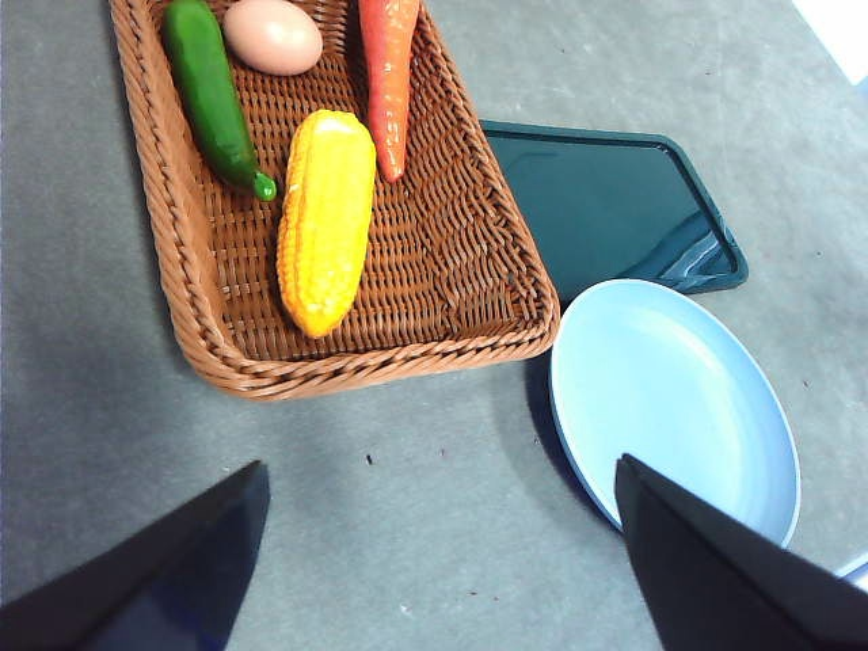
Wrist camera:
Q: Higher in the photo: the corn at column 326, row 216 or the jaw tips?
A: the corn at column 326, row 216
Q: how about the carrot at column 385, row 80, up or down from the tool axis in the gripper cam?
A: up
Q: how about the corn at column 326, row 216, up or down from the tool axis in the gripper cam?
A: up
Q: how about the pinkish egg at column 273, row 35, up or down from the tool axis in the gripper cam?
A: up
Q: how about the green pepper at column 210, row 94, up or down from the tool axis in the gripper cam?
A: up
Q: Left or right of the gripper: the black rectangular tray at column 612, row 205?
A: right
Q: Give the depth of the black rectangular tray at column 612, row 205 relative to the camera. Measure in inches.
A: 20.1
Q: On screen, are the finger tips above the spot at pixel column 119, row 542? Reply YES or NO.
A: YES
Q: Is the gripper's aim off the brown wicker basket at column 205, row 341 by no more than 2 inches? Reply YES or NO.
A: NO
